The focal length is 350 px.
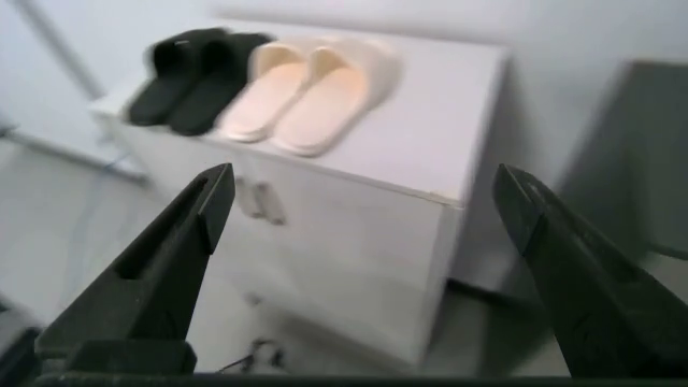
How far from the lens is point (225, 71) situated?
0.527 meters

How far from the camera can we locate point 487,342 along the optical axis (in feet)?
3.193

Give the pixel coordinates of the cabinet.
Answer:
(431, 151)

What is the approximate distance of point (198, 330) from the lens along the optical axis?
98.5 centimetres

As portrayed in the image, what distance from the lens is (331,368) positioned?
2.839 ft

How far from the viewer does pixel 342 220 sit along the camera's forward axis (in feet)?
1.548

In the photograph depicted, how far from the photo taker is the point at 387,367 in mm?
856
